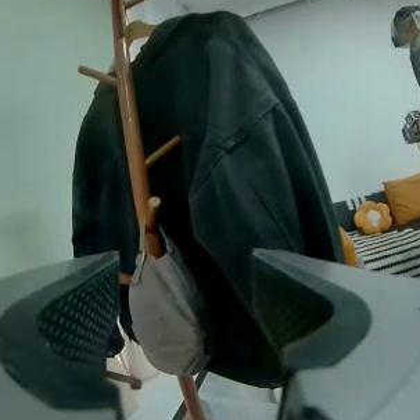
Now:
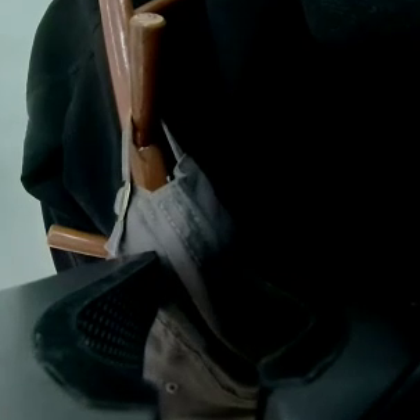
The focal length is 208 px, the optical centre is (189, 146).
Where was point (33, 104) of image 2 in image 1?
[79, 192]
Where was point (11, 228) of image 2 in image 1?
[35, 265]
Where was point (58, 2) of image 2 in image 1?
[91, 117]
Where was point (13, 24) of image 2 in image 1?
[42, 99]
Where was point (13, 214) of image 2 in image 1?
[37, 254]
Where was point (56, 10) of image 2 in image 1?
[89, 124]
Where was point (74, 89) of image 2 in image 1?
[105, 186]
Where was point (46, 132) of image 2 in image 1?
[87, 210]
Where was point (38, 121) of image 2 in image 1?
[82, 203]
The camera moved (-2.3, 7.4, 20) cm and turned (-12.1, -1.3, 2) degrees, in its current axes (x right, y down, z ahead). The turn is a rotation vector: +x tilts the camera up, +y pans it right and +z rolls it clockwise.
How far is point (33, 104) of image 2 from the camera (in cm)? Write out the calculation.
Same point in image 1: (79, 192)
Lens distortion: too large to triangulate
Estimated depth ~ 24.6 cm
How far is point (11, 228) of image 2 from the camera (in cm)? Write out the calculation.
Same point in image 1: (35, 265)
Lens distortion: too large to triangulate
Estimated depth ~ 42.5 cm
